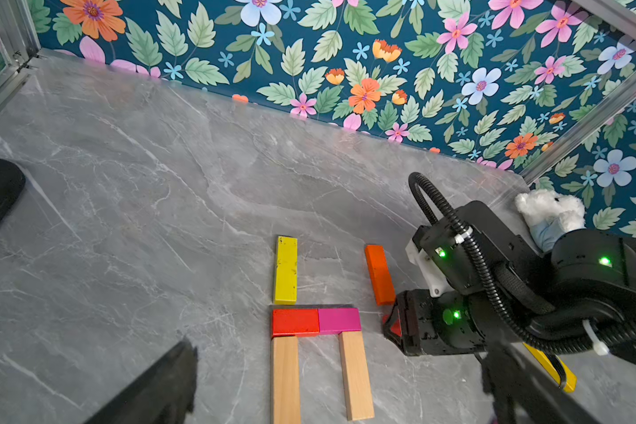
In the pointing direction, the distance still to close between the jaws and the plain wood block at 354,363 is 17.8 centimeters.
